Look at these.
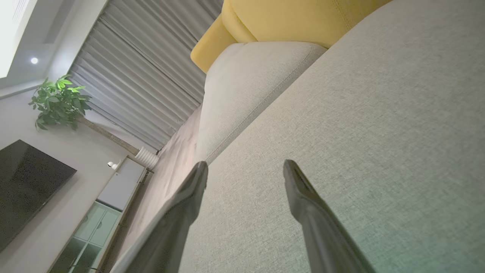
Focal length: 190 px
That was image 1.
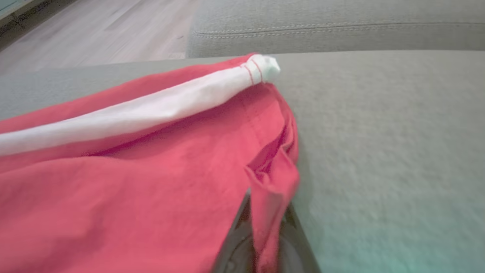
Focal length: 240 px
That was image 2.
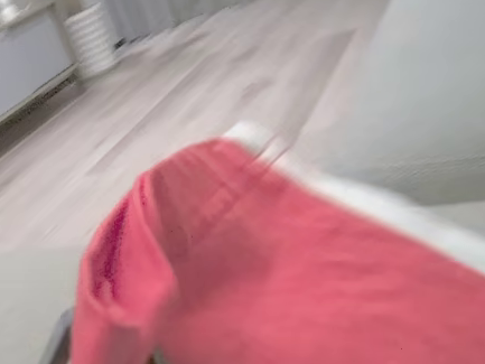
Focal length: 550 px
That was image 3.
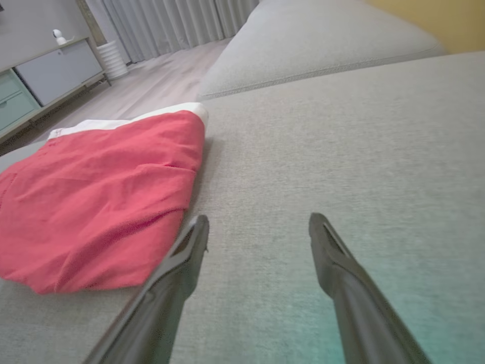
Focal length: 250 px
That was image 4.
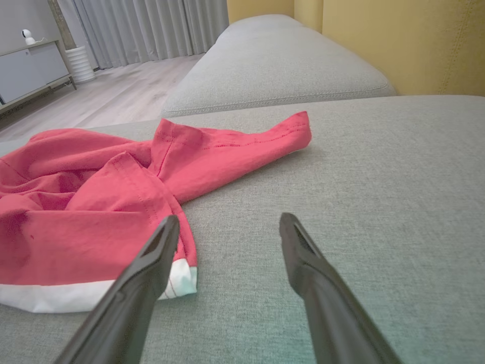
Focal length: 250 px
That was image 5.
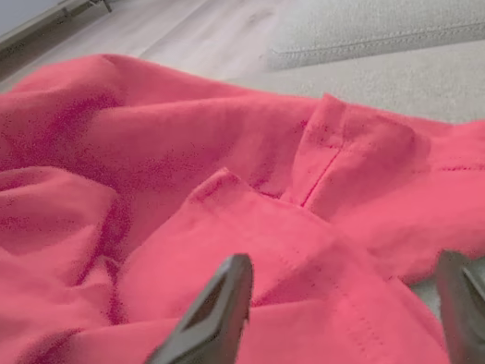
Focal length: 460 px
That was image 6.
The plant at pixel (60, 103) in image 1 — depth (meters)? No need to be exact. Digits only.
2.5
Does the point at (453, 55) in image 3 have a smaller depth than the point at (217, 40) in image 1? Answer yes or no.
Yes.
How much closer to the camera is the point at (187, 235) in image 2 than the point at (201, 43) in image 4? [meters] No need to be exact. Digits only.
3.4
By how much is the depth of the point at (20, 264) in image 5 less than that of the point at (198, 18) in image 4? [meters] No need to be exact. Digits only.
3.2
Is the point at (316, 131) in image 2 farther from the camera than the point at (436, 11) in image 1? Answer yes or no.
No.
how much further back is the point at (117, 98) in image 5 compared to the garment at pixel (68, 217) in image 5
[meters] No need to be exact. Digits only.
1.9
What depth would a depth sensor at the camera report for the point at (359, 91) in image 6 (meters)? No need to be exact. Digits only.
0.3
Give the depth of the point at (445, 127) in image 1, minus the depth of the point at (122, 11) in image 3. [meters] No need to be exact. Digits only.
-3.8
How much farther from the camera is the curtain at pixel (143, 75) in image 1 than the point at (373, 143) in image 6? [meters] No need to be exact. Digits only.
3.1
